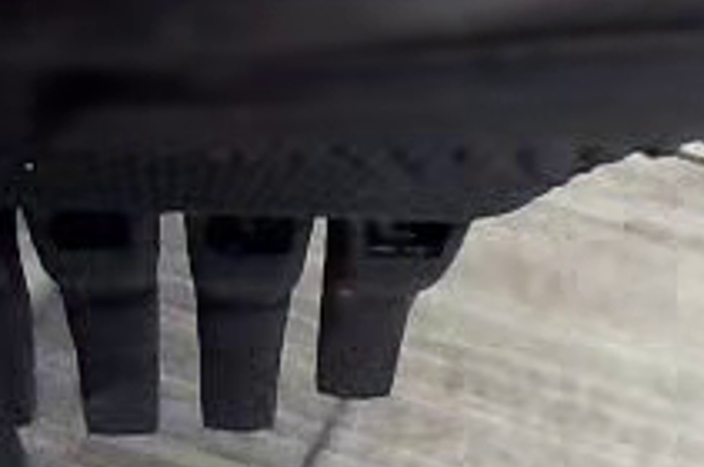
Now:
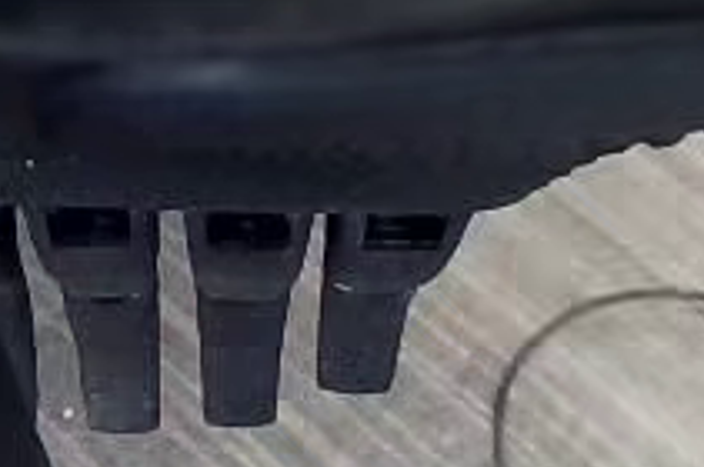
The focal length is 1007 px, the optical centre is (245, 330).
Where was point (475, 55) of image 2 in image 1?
on the gripper
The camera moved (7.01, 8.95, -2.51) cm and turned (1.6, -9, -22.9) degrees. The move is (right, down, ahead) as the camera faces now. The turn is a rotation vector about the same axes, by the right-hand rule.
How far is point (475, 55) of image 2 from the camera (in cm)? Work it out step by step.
Same point in image 1: it moves with the camera, so can't triangulate
Estimated depth ≈ 6.3 cm
